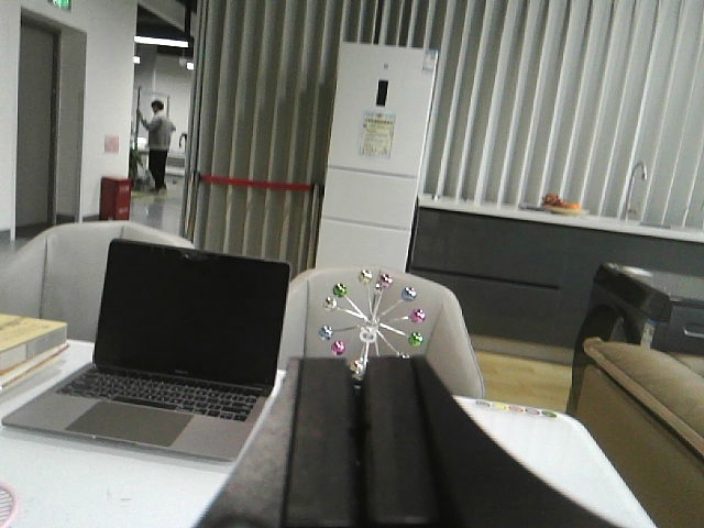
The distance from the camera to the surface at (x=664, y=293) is 1766 mm.
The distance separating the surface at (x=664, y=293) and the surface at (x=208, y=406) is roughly 1571 mm.
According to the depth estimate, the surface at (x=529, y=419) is 887 mm from the camera.
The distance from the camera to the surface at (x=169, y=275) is 876 mm.
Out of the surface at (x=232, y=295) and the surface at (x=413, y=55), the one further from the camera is the surface at (x=413, y=55).
